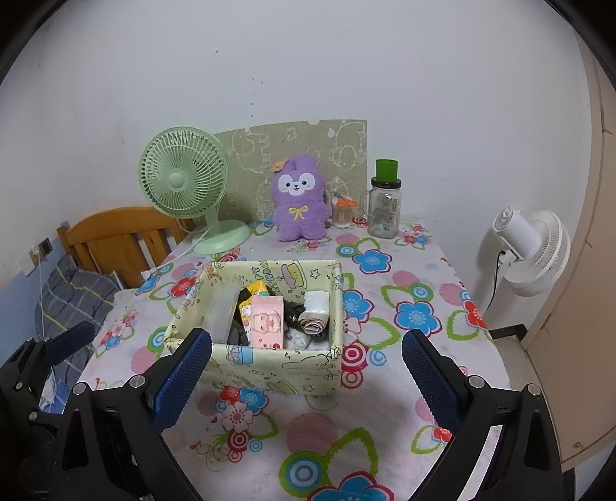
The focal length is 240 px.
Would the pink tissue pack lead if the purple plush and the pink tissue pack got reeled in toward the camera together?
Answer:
yes
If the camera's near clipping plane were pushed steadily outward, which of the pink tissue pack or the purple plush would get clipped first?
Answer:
the pink tissue pack
